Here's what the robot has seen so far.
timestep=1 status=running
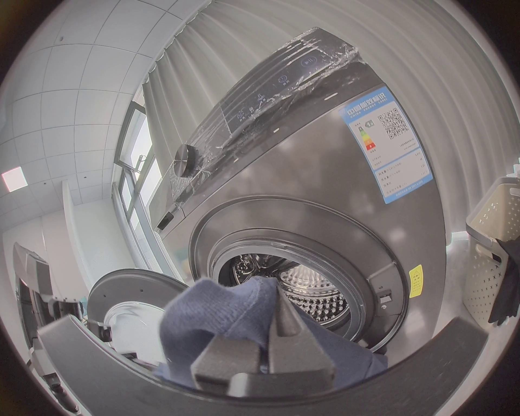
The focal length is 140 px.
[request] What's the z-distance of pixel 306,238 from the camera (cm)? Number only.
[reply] 18.0
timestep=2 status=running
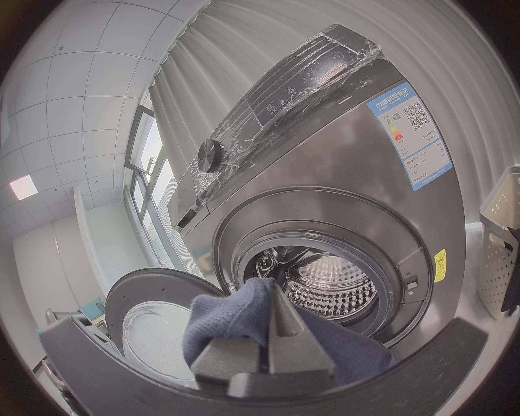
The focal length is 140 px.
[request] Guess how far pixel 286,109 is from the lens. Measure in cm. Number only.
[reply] 14.6
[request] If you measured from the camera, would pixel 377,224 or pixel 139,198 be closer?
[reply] pixel 377,224
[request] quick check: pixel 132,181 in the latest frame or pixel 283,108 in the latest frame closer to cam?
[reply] pixel 283,108 in the latest frame
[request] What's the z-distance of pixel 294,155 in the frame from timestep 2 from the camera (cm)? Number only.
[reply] 16.8
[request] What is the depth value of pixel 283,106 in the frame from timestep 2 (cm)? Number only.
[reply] 14.9
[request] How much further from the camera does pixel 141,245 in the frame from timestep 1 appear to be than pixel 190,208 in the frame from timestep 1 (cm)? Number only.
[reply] 228.5
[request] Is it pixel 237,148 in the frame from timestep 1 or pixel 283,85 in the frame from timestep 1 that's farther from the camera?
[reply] pixel 237,148 in the frame from timestep 1
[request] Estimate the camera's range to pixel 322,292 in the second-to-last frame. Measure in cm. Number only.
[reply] 43.6
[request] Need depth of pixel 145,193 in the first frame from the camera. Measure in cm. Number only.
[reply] 204.8
